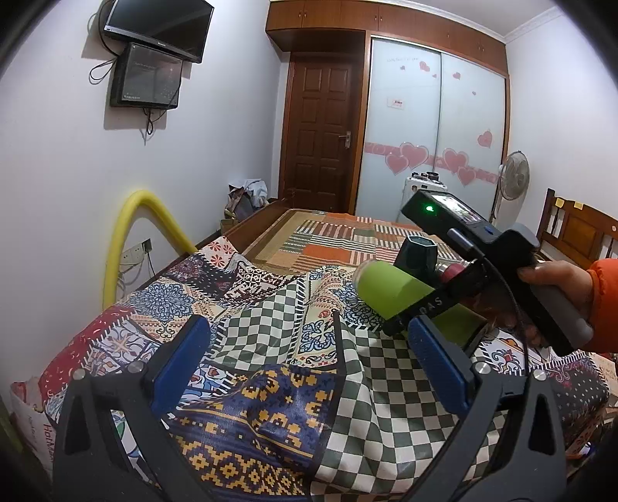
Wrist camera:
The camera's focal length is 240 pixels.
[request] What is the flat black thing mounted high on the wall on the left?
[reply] A flat-screen TV or monitor
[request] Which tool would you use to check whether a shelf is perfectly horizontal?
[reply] A spirit level
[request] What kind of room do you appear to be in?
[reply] It looks like a bedroom in a home.
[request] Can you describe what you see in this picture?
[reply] A hand in an orange sleeve holds a black device near a green cylindrical object above patchwork-patterned fabric, with a wall-mounted screen, a brown door, heart-decorated sliding doors and a fan in the room.
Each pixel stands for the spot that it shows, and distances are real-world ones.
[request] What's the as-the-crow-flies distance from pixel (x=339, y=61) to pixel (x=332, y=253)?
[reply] 2.536 metres.
